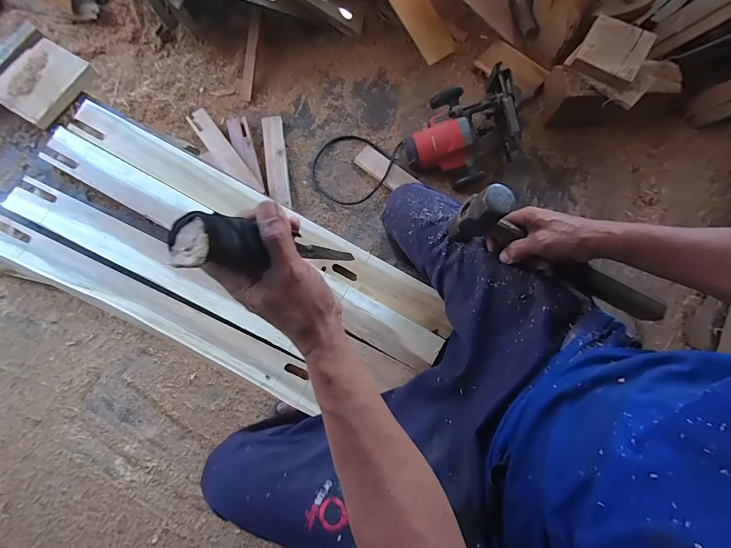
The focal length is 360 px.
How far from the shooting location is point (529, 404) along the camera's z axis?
0.39m

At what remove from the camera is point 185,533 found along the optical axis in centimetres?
94.3

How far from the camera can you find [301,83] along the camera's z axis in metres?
1.21

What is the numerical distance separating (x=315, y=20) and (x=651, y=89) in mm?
1040

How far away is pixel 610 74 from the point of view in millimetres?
988

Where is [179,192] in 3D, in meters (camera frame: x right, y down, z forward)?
(-0.302, -0.132, 0.582)

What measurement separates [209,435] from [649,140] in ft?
5.35

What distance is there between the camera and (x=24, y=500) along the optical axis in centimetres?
97.0

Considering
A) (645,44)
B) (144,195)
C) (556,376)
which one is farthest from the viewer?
(645,44)

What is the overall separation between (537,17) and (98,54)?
4.811 feet

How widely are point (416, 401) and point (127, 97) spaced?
131.2cm

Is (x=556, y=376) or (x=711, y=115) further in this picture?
(x=711, y=115)

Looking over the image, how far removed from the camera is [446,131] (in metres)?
1.03

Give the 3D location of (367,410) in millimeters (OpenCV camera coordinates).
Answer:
(2, 112, 293)

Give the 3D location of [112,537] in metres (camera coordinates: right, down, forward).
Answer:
(-0.667, 0.696, 0.944)

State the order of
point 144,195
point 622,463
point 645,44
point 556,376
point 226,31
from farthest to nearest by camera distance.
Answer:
point 226,31 → point 645,44 → point 144,195 → point 556,376 → point 622,463

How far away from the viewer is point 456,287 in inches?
19.41

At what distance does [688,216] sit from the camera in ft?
3.58

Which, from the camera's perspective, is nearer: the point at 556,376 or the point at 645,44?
the point at 556,376

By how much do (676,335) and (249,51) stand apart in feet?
5.16

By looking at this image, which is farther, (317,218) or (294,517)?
(317,218)

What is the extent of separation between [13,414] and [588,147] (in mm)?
1934

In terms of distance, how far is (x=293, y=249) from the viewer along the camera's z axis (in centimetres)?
27.4
